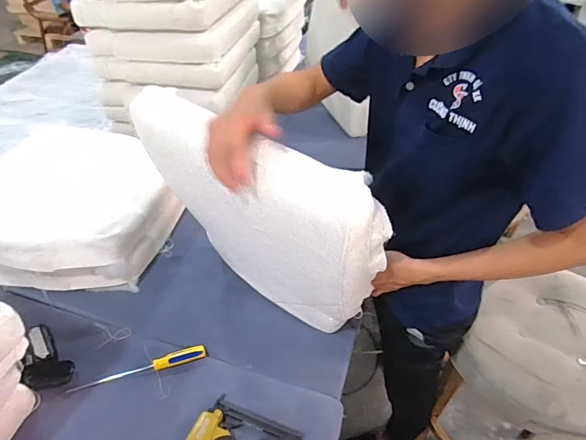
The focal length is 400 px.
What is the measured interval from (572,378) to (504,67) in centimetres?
75.4

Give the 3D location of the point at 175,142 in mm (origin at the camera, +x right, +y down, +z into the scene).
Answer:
(-200, -128, 680)

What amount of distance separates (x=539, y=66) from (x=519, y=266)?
0.293 meters

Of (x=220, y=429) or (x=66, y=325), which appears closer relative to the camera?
(x=220, y=429)

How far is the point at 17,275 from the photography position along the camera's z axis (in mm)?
952

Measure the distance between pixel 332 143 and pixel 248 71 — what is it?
45.0 centimetres

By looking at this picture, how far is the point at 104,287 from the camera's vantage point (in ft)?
3.201

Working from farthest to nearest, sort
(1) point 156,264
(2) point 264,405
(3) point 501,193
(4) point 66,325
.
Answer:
(1) point 156,264, (4) point 66,325, (2) point 264,405, (3) point 501,193

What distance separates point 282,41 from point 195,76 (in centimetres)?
67.6

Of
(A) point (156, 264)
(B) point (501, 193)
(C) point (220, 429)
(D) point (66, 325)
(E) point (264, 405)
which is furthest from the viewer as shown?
(A) point (156, 264)

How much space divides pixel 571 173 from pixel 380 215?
0.224 metres

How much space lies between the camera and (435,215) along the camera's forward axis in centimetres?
70.0

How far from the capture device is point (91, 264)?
923 millimetres

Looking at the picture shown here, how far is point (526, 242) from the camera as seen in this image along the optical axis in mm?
617

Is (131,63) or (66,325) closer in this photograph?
(66,325)

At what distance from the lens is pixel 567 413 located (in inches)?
33.79

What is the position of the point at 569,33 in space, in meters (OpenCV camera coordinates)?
(0.287, -0.193, 0.459)

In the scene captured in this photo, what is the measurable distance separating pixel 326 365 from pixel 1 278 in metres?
0.833

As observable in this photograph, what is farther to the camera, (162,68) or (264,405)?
(162,68)

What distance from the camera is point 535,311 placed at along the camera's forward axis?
40.75 inches

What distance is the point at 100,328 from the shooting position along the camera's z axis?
91.3 cm

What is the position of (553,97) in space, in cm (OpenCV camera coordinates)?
(28.5, -13.3, 47.9)

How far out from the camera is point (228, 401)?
0.782 meters
